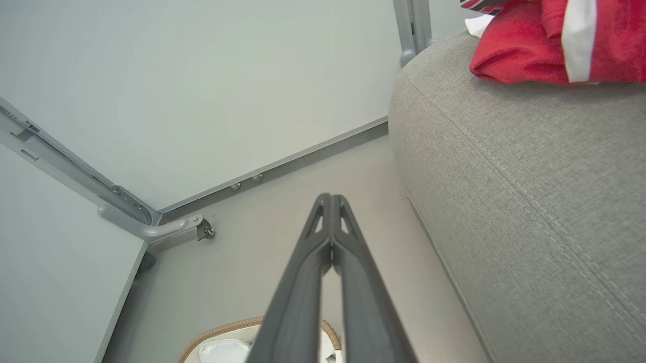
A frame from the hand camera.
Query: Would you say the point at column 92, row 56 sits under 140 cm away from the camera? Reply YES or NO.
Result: YES.
